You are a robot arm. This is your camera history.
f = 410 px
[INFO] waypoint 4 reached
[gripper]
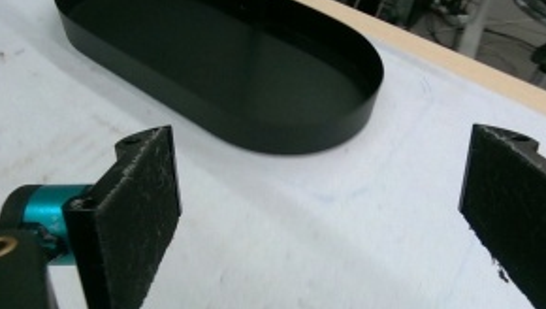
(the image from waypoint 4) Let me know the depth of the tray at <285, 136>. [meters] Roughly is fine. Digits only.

0.27

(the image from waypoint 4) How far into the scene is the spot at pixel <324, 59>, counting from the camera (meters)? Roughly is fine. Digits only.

0.36

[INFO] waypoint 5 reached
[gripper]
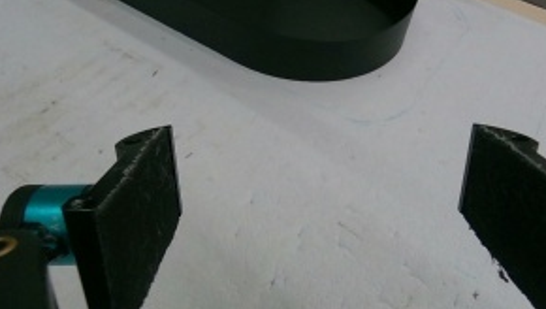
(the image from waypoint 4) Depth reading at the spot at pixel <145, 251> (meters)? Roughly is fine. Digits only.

0.09

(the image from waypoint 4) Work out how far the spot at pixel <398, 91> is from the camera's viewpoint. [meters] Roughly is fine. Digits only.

0.34

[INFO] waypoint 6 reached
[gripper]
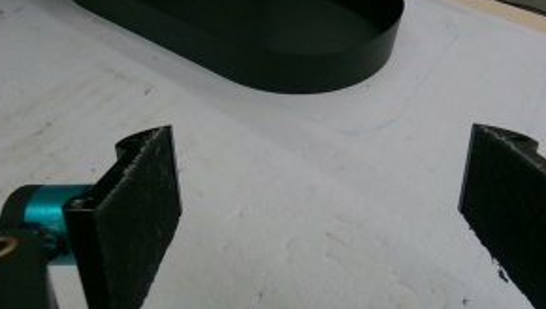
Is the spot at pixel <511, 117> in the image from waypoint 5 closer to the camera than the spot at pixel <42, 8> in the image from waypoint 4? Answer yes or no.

Yes

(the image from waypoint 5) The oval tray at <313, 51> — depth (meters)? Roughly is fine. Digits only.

0.24

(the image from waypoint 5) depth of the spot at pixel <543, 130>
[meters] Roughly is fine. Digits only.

0.24

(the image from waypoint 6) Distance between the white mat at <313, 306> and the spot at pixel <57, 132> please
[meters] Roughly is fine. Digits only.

0.17

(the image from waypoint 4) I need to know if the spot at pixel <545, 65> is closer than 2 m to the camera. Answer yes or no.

Yes

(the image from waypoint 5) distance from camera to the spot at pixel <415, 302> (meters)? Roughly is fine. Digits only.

0.16

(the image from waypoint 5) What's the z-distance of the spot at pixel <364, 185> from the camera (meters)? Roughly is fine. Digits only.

0.20

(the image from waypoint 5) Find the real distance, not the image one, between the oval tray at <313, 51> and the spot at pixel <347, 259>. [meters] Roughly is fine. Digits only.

0.12

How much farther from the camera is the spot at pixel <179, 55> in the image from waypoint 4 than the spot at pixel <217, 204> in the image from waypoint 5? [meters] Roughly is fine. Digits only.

0.16

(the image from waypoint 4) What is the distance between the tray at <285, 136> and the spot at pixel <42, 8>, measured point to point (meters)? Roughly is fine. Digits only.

0.28

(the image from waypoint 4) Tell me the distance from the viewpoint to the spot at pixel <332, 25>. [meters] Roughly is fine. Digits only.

0.35

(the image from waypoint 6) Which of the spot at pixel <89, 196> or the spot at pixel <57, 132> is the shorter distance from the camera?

spot at pixel <89, 196>

